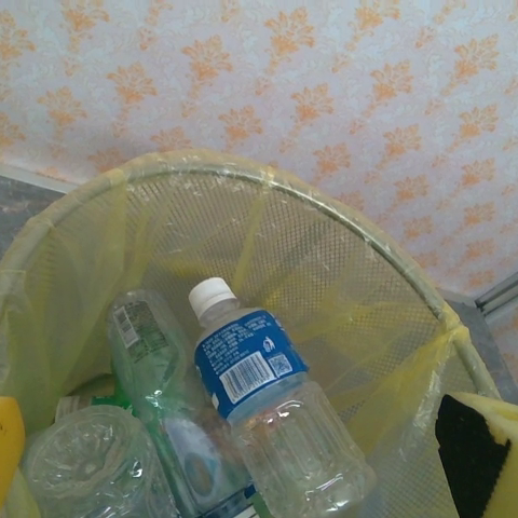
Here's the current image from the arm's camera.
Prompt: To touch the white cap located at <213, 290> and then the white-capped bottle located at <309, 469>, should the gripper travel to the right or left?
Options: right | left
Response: right

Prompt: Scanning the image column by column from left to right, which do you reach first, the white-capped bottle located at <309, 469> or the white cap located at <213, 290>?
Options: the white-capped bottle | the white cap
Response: the white cap

